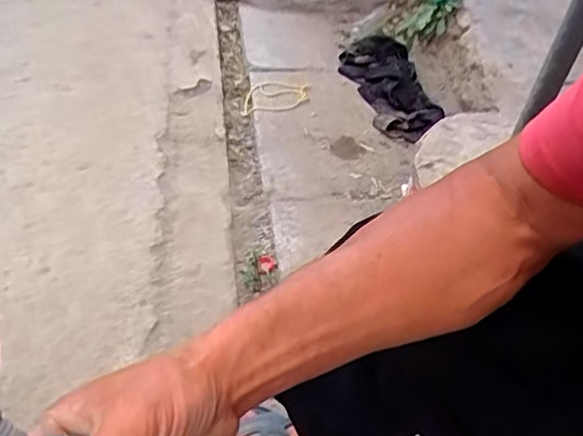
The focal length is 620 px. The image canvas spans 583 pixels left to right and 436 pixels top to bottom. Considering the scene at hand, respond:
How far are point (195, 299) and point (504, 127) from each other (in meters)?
0.62

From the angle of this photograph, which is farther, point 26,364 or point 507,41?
point 507,41

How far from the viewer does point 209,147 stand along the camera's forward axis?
5.085 feet

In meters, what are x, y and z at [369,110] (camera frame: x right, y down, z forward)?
(0.221, -0.306, 1.759)

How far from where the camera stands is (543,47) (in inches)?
63.78

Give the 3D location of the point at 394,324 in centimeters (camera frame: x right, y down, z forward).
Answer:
(6.3, 6.6, 38.2)

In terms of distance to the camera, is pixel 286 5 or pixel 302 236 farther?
pixel 286 5

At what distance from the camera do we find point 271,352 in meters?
0.36

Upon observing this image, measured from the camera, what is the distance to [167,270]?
47.45 inches

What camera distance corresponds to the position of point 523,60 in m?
1.60

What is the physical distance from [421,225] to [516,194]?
6.2cm

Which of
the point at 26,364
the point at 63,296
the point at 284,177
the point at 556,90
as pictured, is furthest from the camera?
the point at 284,177

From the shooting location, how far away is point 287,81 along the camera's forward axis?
1844mm

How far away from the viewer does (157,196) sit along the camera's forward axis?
54.14 inches

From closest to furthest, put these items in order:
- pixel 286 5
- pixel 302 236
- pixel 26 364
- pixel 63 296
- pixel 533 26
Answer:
pixel 26 364
pixel 63 296
pixel 302 236
pixel 533 26
pixel 286 5

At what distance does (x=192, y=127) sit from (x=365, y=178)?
1.555 feet

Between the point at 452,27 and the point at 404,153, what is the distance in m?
0.54

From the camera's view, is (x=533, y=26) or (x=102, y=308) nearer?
(x=102, y=308)

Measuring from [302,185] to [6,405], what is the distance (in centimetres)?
77.8

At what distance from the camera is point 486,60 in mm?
1658

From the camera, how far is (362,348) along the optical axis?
38.7 centimetres

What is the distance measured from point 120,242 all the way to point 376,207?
0.57 m

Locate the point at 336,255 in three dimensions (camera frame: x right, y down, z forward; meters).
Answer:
(0.028, 0.023, 0.390)
